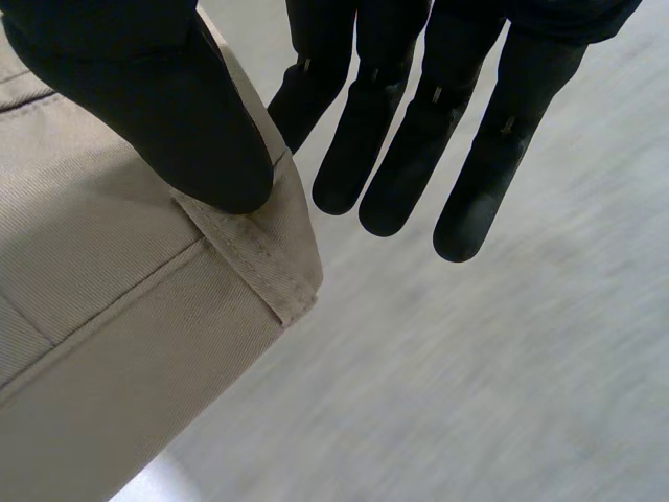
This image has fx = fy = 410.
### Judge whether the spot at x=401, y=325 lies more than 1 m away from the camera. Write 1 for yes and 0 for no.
0

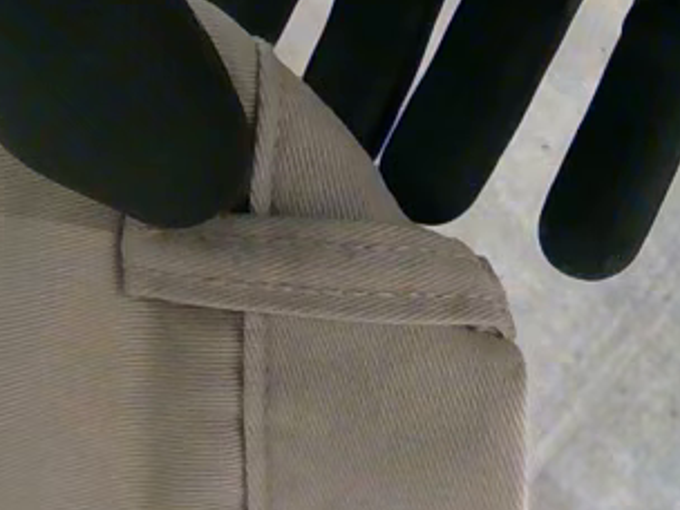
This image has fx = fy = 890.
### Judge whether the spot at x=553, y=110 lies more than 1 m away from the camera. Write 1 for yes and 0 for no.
0

